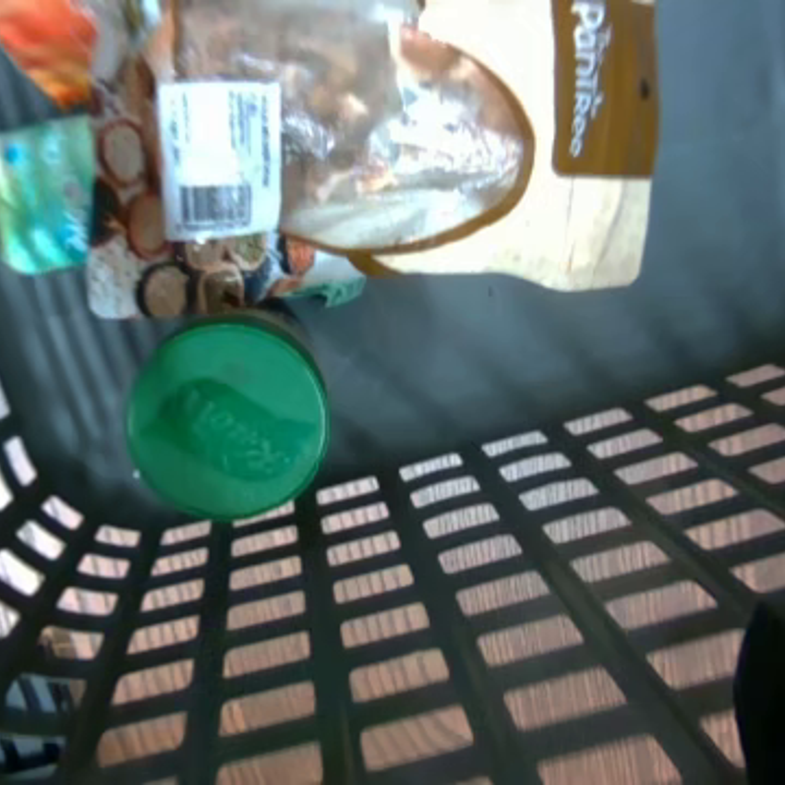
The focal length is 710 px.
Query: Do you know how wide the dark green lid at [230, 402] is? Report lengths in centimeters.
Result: about 6 cm
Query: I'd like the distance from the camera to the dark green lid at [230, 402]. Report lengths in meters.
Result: about 0.23 m
